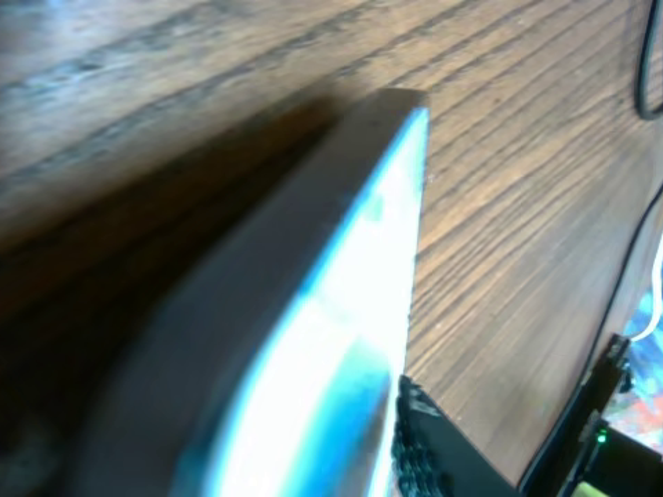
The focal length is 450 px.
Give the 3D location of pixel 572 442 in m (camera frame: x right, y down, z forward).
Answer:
(0.228, 0.183, 0.413)

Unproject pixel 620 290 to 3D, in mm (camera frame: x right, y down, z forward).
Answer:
(294, 43, 444)

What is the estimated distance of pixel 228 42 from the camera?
2.49 inches

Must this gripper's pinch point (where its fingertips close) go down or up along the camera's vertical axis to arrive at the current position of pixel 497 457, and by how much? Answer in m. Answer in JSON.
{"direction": "down", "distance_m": 0.103}

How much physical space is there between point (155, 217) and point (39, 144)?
1.7cm

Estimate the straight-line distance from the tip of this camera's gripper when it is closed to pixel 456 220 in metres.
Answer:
0.065

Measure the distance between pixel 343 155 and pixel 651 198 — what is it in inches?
16.18

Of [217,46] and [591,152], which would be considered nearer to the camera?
[217,46]

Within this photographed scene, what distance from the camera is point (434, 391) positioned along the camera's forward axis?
0.166 metres

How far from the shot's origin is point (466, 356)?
178 mm

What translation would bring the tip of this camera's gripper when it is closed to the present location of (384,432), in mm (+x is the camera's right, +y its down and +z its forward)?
(10, 7, 3)

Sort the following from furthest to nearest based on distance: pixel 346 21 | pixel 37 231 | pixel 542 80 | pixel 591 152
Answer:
pixel 591 152 > pixel 542 80 > pixel 346 21 > pixel 37 231

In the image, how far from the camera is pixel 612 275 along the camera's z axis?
0.375 m

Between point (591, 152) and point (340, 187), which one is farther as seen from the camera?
point (591, 152)

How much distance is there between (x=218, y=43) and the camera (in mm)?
62

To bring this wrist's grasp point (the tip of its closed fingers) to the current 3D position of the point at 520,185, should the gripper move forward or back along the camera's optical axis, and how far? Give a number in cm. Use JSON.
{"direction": "forward", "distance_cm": 6.2}

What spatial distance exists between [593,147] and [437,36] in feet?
0.482

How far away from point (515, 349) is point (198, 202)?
0.677 ft

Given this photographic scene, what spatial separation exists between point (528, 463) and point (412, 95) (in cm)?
40.6

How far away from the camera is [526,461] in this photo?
0.380 meters

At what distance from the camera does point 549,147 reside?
16.4cm

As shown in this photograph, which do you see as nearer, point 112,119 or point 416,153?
point 112,119

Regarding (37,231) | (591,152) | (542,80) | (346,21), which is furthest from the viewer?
(591,152)

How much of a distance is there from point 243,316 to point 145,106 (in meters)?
0.030

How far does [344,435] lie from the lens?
0.268 feet

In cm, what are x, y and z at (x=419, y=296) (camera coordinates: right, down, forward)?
(2.6, 1.4, 13.0)

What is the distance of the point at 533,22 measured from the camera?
12.3 cm
